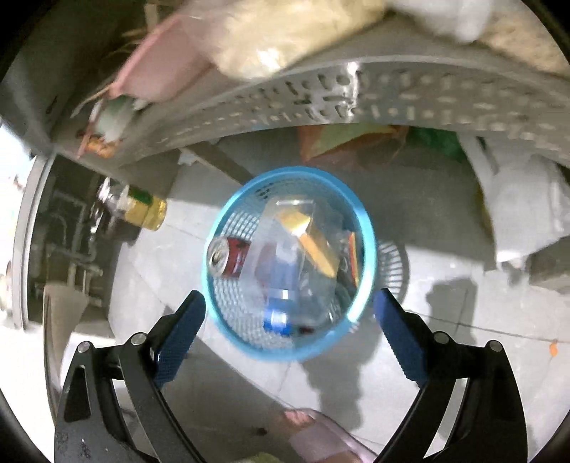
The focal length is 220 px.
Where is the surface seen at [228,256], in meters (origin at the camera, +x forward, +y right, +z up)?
(0.277, -0.080, -0.030)

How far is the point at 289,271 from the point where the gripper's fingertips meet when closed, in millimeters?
130

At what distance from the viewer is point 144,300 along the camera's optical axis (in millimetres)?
774

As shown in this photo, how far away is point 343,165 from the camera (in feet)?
1.44

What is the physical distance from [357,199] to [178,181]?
0.89m

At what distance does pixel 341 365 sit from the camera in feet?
1.22

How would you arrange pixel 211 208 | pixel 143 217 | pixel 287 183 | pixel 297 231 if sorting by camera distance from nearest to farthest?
pixel 297 231, pixel 287 183, pixel 211 208, pixel 143 217

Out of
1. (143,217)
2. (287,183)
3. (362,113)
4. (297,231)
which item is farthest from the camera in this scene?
(143,217)

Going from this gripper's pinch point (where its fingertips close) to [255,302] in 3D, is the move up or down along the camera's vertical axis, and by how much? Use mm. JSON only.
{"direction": "down", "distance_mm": 47}

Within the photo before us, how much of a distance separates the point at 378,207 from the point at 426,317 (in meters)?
0.23

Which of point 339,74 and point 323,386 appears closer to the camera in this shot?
point 339,74

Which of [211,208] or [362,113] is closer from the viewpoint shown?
[362,113]

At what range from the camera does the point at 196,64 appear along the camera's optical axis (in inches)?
7.55

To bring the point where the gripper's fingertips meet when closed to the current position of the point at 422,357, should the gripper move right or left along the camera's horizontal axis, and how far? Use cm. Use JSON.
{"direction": "right", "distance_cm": 4.7}

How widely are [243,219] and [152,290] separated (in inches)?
26.96

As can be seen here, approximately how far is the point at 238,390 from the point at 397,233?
1.728 ft

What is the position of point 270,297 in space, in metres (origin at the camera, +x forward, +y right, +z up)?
(0.251, -0.024, -0.076)

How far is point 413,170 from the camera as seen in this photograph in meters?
0.38

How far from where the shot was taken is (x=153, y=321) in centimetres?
69.4

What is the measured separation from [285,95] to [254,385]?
1.826 ft

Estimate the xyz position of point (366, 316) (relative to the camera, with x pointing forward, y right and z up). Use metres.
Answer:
(0.381, 0.145, -0.158)

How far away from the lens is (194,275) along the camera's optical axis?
0.63m

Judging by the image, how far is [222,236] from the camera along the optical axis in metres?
0.30

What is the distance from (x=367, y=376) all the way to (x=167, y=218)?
0.90 m

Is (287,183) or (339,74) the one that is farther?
(287,183)

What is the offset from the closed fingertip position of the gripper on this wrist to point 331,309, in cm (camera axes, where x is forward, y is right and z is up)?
(11.0, 4.6, -5.1)

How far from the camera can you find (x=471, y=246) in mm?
302
